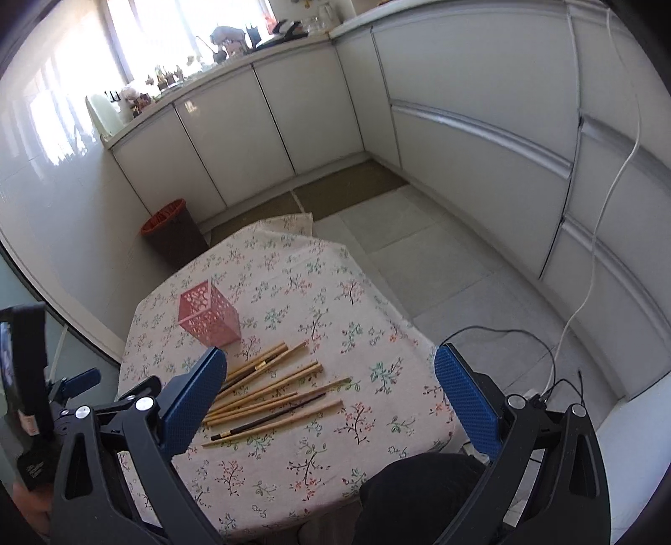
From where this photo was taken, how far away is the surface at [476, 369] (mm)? 513
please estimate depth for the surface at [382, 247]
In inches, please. 34.5
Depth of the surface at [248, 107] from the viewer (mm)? 973
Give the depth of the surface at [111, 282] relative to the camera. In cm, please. 69.2
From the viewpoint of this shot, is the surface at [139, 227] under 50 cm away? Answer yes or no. No.
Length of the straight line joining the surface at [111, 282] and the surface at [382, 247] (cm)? 100.3
